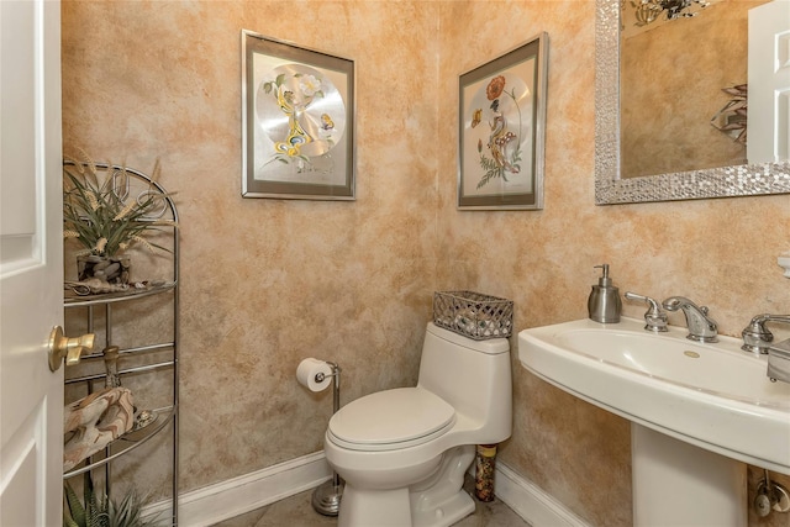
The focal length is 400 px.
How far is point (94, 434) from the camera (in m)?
1.102
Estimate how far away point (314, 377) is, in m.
1.613
